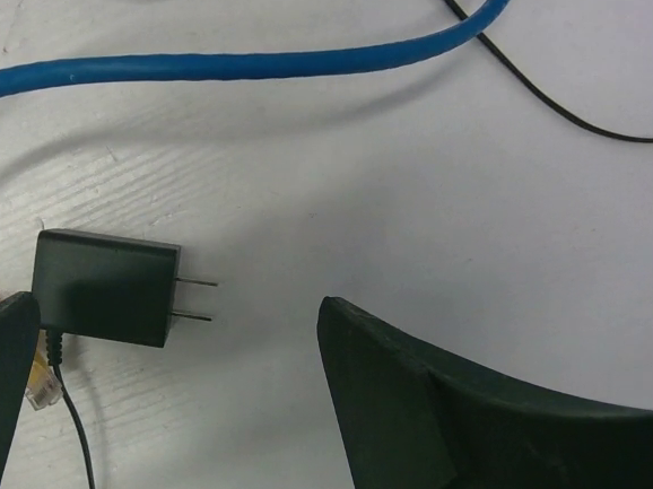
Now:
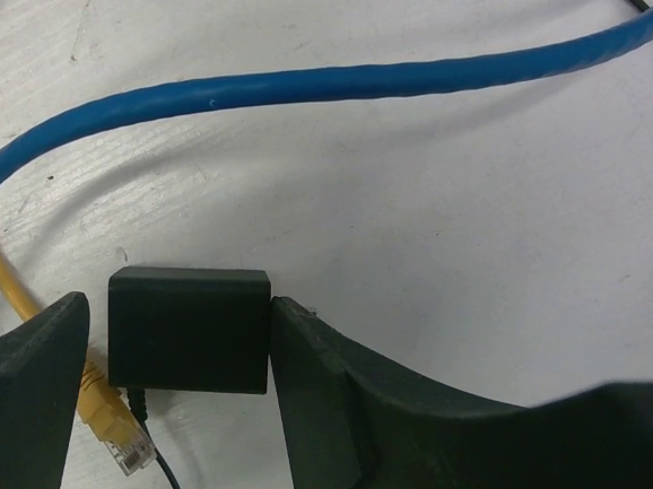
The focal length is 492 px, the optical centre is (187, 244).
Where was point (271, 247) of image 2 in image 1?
[170, 222]
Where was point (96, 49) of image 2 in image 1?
[25, 43]
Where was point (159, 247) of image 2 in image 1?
[73, 218]
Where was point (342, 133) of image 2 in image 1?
[233, 126]
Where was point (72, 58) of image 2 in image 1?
[4, 50]
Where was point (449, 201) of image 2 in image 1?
[322, 188]
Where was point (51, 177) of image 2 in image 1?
out of view
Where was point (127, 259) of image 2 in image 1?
[44, 227]
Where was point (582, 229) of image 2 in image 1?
[433, 218]
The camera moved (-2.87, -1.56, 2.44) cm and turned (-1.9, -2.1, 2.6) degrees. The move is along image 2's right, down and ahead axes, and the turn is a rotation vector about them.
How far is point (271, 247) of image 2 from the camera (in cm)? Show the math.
In image 1: (170, 222)
Lens distortion: small
Corrected for the turn = (170, 222) rotated by (1.9, 2.1, -2.6) degrees = (187, 206)
Parallax in x = 187 − 271 = -84 px
Pixels from centre = 187 − 187 = 0 px
Depth = (focal length × move right − pixels from centre × move ahead) ÷ parallax = (492 × (-2.87) − 0 × 2.44) ÷ (-84) = (-1412.04 − 0) ÷ (-84) = -1412.04 ÷ (-84) = 16.8 cm
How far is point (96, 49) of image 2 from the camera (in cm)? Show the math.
In image 1: (25, 43)
Lens distortion: small
Corrected for the turn = (25, 43) rotated by (1.9, 2.1, -2.6) degrees = (33, 33)
Parallax in x = 33 − 96 = -63 px
Pixels from centre = 33 − 187 = -154 px
Depth = (focal length × move right − pixels from centre × move ahead) ÷ parallax = (492 × (-2.87) − (-154) × 2.44) ÷ (-63) = (-1412.04 − (-375.76)) ÷ (-63) = -1036.28 ÷ (-63) = 16.4 cm
